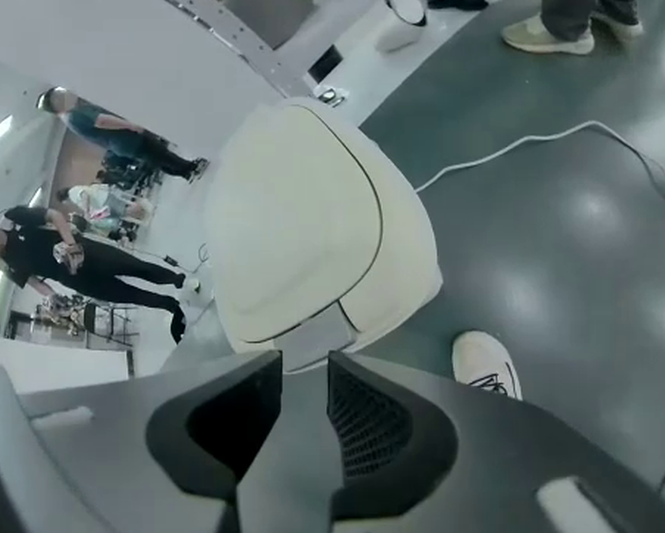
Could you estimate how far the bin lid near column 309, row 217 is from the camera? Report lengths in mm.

161 mm

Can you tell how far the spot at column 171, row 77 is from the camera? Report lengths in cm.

24.1 cm

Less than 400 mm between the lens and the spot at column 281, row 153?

Yep

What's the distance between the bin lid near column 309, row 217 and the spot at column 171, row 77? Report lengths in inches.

15.4 in

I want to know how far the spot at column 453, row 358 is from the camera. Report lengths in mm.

380 mm

